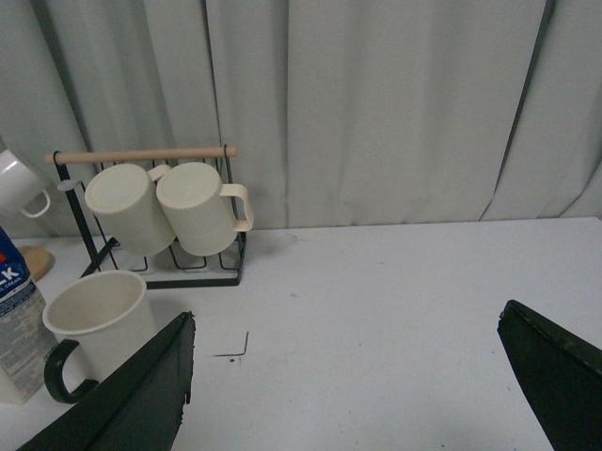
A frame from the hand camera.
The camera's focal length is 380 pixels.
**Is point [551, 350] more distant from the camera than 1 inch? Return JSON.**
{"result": true}

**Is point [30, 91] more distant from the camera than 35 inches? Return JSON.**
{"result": false}

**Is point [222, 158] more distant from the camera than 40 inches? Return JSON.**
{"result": false}

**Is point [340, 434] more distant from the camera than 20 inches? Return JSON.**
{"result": false}

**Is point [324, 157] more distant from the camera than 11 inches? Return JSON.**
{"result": true}

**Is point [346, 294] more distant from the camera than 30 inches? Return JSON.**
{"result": false}

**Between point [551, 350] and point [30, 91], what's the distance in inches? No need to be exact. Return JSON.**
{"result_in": 24}

